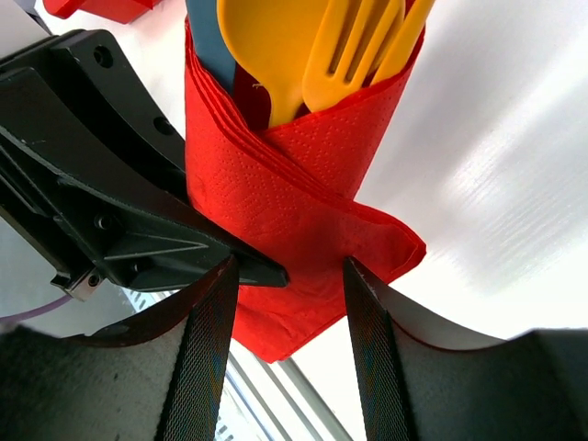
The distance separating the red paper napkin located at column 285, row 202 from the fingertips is 0.04 meters.
